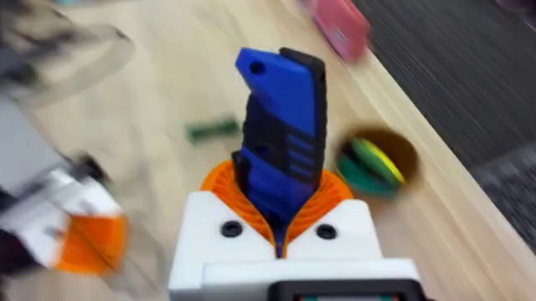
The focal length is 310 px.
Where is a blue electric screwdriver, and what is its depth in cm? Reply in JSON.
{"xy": [278, 160], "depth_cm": 16.0}
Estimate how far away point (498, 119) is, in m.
1.904
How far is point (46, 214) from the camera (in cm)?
30.8
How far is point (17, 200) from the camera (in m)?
0.303
